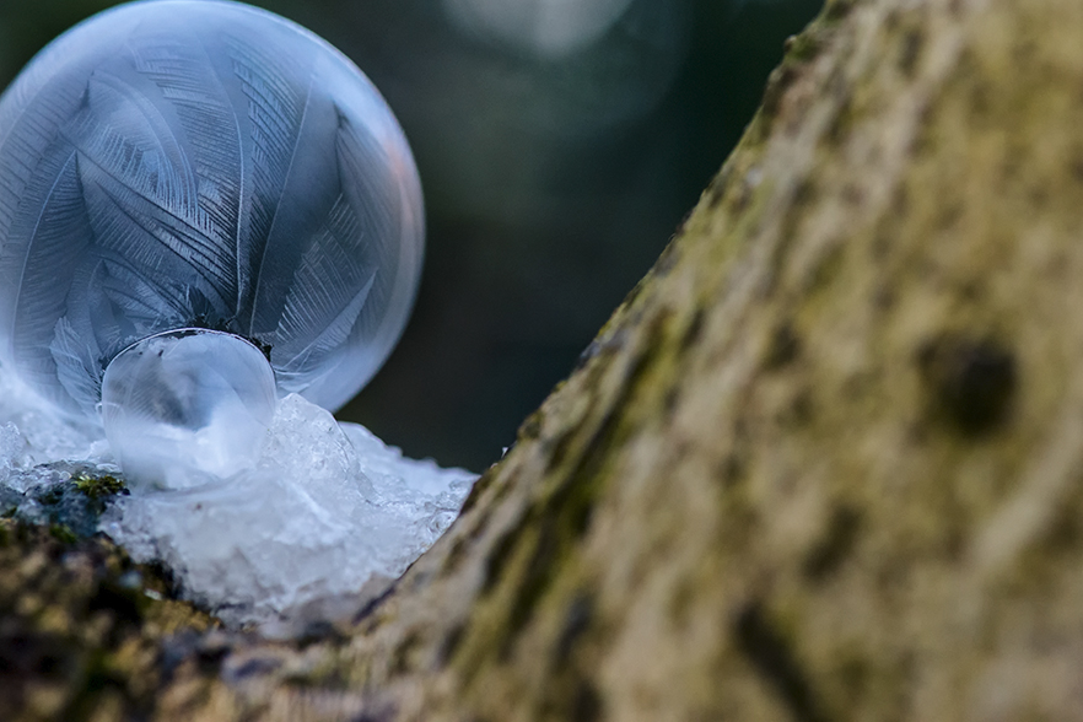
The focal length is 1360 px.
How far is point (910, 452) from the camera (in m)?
0.08
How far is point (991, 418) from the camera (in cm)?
7.9
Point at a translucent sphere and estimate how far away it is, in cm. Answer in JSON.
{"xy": [188, 219], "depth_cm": 13.5}
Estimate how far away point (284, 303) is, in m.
0.14
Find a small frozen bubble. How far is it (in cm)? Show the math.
Pixel: (187, 408)
Edges: (106, 435), (273, 377)
Size in pixels = √((273 − 106)² + (435 − 377)²) = 177 px
True size ≈ 1.6 cm
Distance from the camera = focal length × true size ÷ size in pixels = 1360 × 1.6 ÷ 177 = 12.3 cm
